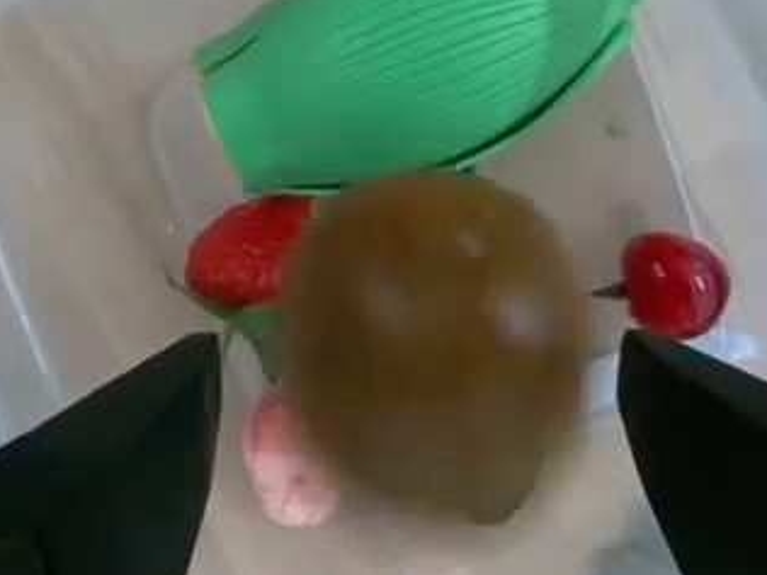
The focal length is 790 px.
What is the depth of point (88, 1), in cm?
19.8
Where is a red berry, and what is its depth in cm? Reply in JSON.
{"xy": [671, 268], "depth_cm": 17.1}
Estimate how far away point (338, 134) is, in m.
0.15
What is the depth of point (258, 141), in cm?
15.3
